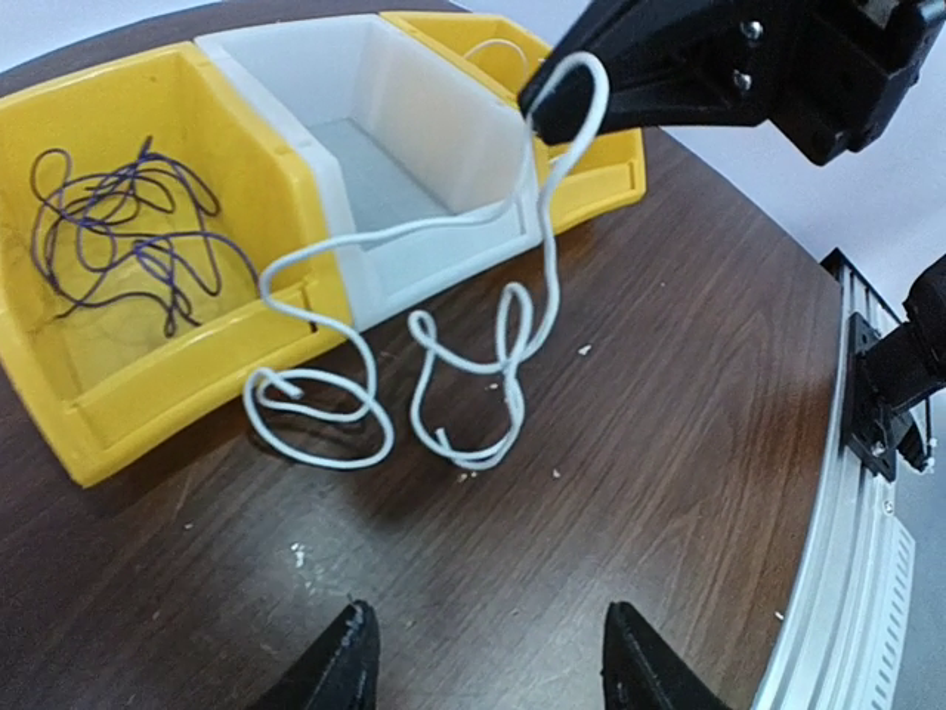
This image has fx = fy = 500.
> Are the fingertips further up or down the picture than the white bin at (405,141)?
down
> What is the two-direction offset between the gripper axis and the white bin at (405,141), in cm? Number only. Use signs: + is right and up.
[-5.3, 9.9]
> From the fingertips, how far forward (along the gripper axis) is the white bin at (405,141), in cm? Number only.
25.1
